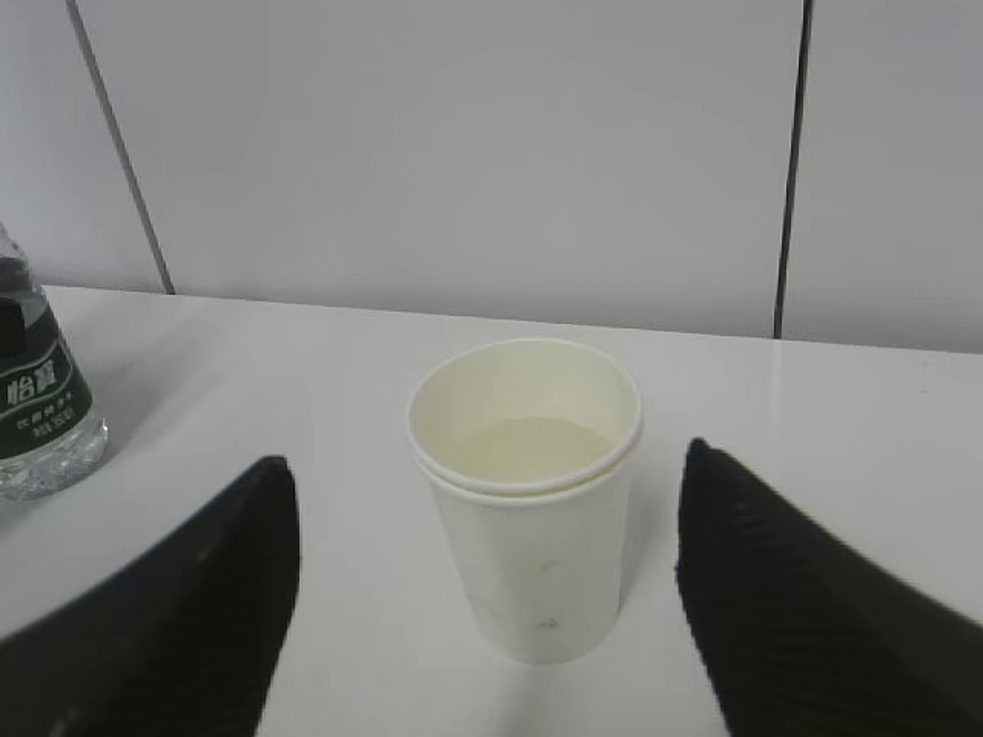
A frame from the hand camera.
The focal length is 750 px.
the bottle at (52, 426)/the cup at (524, 426) closer to jaws = cup
